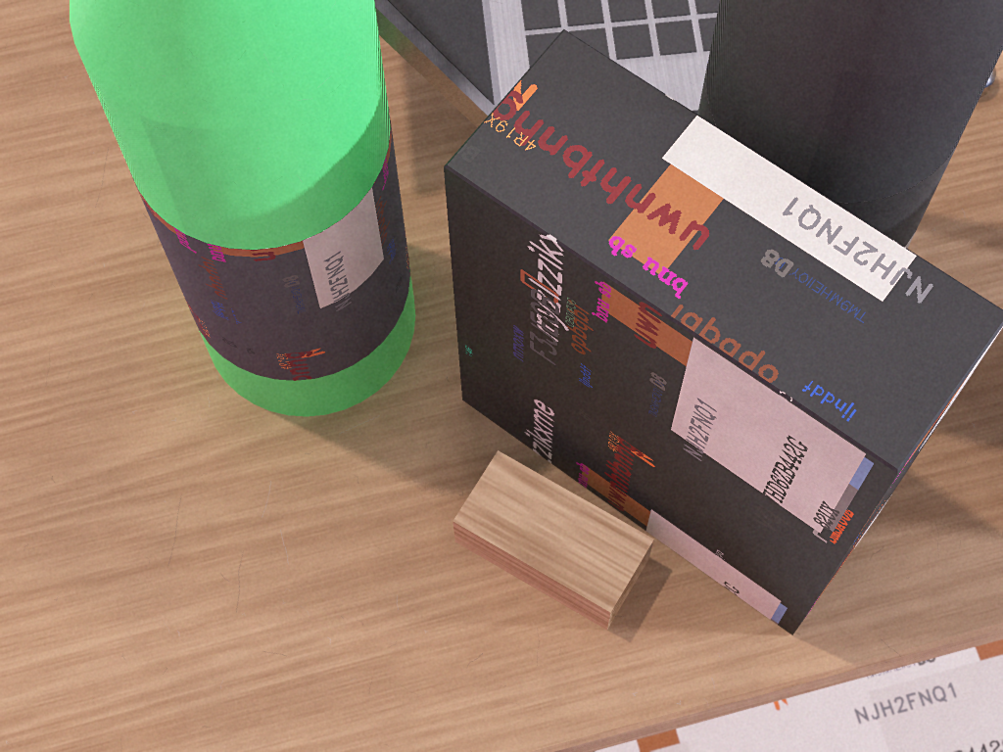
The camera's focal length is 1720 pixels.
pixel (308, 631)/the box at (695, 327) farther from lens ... pixel (308, 631)
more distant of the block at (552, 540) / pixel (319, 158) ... block at (552, 540)
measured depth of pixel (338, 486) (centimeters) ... 69
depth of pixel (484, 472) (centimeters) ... 66
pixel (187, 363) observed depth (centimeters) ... 71
